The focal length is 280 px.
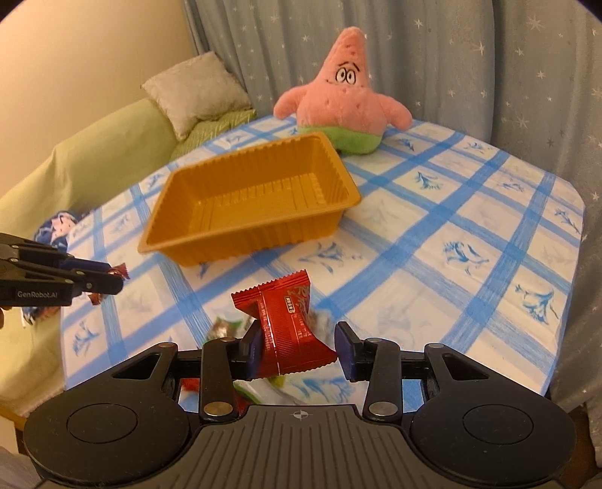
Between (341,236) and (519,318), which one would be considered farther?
(341,236)

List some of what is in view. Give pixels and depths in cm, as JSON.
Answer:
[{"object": "bright red snack packet", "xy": [288, 326], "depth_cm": 13.2}]

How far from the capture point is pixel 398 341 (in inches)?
9.63

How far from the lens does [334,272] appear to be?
31.6cm

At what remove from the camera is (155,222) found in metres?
0.35

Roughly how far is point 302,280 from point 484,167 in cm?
47.6

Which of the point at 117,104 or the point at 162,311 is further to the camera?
the point at 117,104

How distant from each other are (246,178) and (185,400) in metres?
0.36

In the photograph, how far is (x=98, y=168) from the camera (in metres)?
1.05

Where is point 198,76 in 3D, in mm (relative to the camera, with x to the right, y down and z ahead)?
(-508, -913, 1110)

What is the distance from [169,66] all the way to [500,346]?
1.84 m

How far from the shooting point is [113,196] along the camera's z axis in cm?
116.7

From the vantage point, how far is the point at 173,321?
0.30m

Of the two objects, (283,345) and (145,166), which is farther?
(145,166)

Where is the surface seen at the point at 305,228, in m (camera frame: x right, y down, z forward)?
(0.006, -0.038, 0.334)

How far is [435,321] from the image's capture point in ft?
0.82

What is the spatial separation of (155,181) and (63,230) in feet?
2.34

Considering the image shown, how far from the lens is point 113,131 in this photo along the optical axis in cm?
104.7
